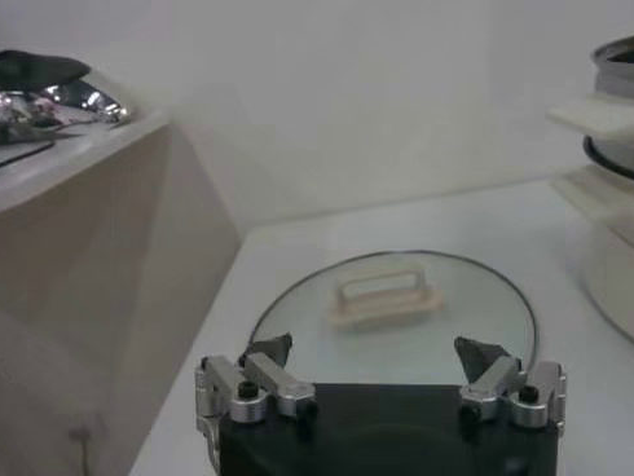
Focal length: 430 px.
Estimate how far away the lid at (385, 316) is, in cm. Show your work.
Physical size ≈ 27.7 cm
Opposite edges: (264, 315), (534, 319)
Apparent size = √((534 − 264)² + (319 − 315)²) = 270 px
Distance from the camera = focal length × physical size / apparent size = 430 × 27.7 / 270 = 44.1 cm
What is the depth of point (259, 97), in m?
0.614
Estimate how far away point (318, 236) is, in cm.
62.8
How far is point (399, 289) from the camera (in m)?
0.409
